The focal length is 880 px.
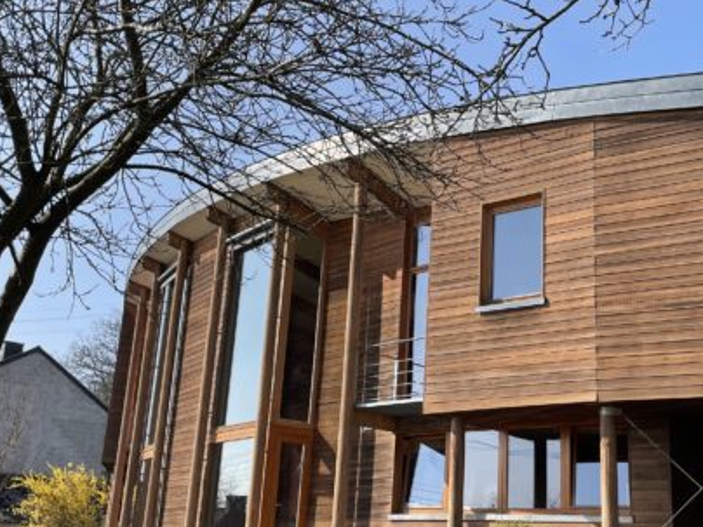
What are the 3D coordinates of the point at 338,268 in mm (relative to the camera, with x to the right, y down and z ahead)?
(-220, 98, 15878)

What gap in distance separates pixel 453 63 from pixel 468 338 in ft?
26.5

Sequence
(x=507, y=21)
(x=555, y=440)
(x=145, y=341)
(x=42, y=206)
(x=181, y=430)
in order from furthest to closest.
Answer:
(x=145, y=341) → (x=181, y=430) → (x=555, y=440) → (x=42, y=206) → (x=507, y=21)

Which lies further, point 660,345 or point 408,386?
point 408,386

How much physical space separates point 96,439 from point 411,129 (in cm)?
3542

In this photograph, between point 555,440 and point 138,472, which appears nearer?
point 555,440

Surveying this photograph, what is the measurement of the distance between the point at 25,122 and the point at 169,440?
14.4 metres

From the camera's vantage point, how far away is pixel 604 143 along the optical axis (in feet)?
37.5

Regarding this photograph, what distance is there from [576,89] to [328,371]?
662cm

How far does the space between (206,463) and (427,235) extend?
5926mm

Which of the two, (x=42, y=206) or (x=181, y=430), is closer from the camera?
(x=42, y=206)

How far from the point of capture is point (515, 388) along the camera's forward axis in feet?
37.1

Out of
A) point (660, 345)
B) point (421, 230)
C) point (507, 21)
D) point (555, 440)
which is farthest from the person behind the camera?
point (421, 230)

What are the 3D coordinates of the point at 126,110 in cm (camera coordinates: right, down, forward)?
(-117, -80, 480)

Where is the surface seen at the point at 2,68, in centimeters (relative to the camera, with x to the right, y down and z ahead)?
(-159, -89, 429)

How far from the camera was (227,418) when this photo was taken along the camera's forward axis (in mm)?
16688

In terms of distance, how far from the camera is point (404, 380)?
14.1 metres

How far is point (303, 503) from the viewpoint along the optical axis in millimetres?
14883

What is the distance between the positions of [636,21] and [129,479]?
1844cm

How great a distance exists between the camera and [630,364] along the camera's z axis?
10351 millimetres

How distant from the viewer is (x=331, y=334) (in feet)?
51.2

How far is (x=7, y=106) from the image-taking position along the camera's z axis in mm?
4833

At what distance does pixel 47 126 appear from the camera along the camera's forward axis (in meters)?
5.00
